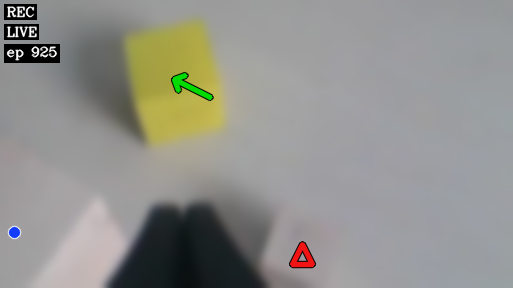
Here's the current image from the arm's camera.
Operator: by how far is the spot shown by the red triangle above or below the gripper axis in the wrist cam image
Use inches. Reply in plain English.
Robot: Looks like 5.3 inches down.
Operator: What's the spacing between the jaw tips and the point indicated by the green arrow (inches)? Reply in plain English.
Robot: The fingertips are 10.3 inches from the point indicated by the green arrow.
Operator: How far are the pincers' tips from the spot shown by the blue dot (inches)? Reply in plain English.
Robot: About 8.7 inches straight-line.
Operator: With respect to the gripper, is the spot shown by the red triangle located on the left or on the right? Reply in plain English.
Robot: Right, that's it.
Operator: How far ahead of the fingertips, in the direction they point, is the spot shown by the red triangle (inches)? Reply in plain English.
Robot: Something like 6.9 inches.
